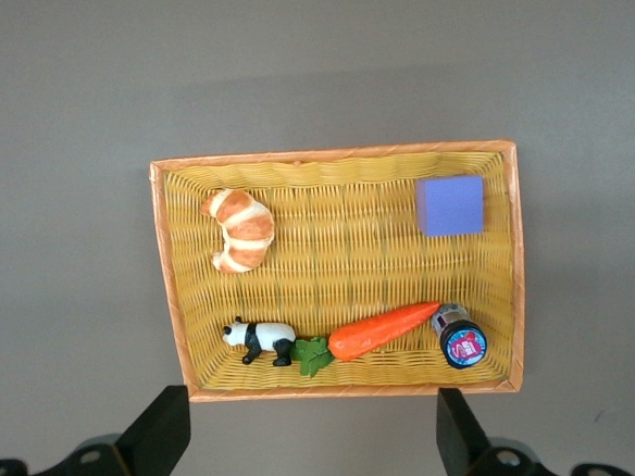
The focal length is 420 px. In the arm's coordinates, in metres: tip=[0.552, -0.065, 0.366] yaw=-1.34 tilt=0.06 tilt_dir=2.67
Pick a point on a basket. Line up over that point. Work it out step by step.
Basket: at (349, 259)
Where the gripper would land: (342, 264)
Error right in the picture ≈ 0.009 m
Error up in the picture ≈ 0.007 m
Picture right, in the arm's axes = (cos(yaw), sin(yaw)) = (cos(-1.34), sin(-1.34)) = (0.229, -0.973)
Picture up, in the arm's axes = (-sin(yaw), cos(yaw)) = (0.973, 0.229)
Move = error right × picture right + error up × picture up = 0.009 × (0.229, -0.973) + 0.007 × (0.973, 0.229) = (0.009, -0.007) m
New position = tip + move = (0.552, -0.065) + (0.009, -0.007) = (0.561, -0.072) m
Distance to move = √(0.009² + (-0.007)²) = 0.011 m
Lined up before moving (within 0.02 m)? 0.011 < 0.02, so yes
